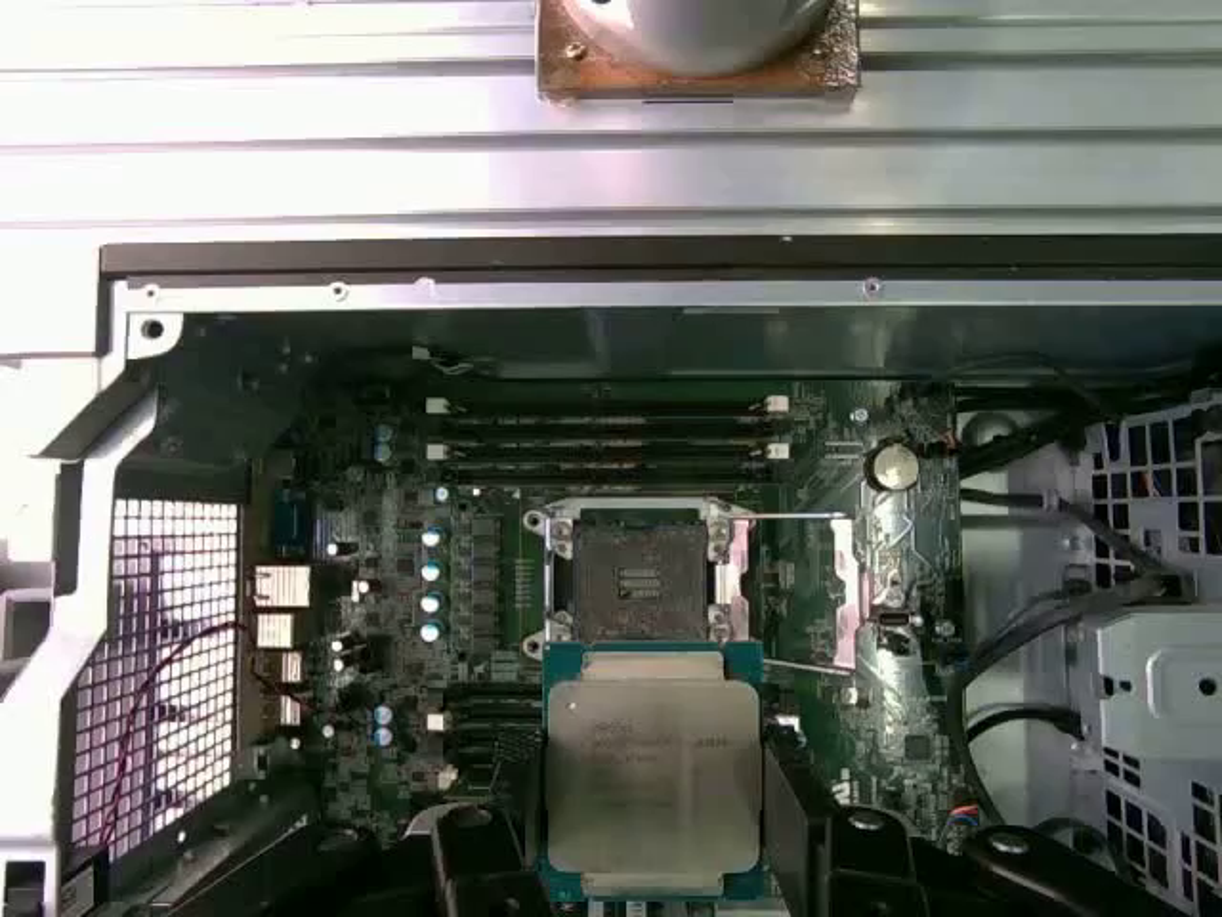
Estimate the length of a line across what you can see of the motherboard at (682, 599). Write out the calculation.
Real size ~ 28.3 cm
Opposite edges: (310, 604), (959, 597)
Apparent size = sqrt((959 - 310)**2 + (604 - 597)**2) = 649 px
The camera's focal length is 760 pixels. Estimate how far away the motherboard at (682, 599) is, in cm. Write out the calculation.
Distance from the camera = focal length * real size / apparent size = 760 * 28.3 / 649 = 33.1 cm
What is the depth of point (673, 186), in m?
0.371
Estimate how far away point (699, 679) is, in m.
0.157
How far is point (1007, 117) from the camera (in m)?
0.370
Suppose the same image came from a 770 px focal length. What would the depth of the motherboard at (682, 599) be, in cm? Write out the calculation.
Distance from the camera = focal length * real size / apparent size = 770 * 28.3 / 649 = 33.6 cm
